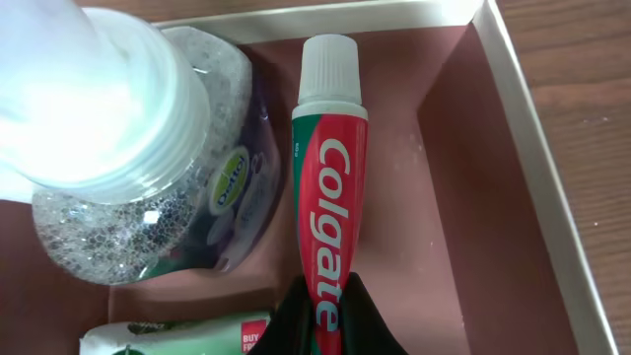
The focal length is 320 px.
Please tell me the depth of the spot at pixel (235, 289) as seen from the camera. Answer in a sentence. Seen from the camera, the spot at pixel (235, 289) lies at a depth of 173 millimetres.
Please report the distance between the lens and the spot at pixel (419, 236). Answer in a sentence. The spot at pixel (419, 236) appears at a camera distance of 180 millimetres.
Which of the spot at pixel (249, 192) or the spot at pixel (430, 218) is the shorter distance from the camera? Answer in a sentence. Of the spot at pixel (249, 192) and the spot at pixel (430, 218), the one in front from the camera's view is the spot at pixel (249, 192).
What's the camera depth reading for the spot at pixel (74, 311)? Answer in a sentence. The spot at pixel (74, 311) sits 146 millimetres from the camera.
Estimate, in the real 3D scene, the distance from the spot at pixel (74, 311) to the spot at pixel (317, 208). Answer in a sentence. From the spot at pixel (74, 311) to the spot at pixel (317, 208) it is 140 millimetres.
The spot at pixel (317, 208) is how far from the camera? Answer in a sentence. The camera's distance to the spot at pixel (317, 208) comes out to 81 millimetres.
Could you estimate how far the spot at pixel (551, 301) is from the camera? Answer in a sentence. The z-distance from the camera to the spot at pixel (551, 301) is 101 millimetres.
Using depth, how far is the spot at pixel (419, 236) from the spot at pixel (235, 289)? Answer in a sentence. The spot at pixel (419, 236) and the spot at pixel (235, 289) are 106 millimetres apart.
